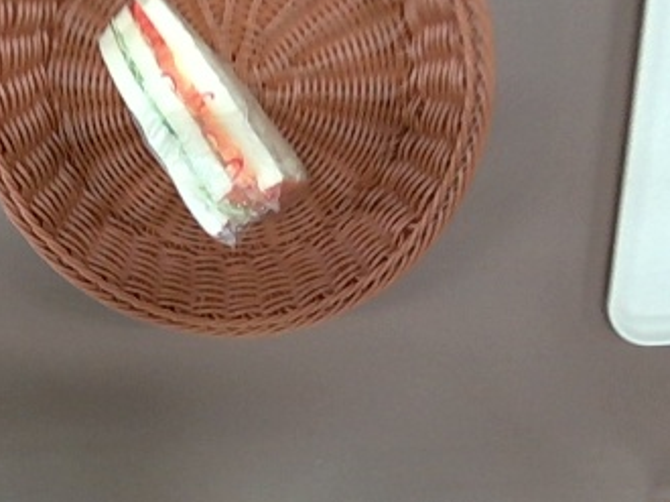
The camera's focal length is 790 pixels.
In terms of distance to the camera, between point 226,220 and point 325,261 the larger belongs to point 325,261.
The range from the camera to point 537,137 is 521 mm.
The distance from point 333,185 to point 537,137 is 134 mm.
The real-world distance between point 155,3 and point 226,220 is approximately 133 mm.
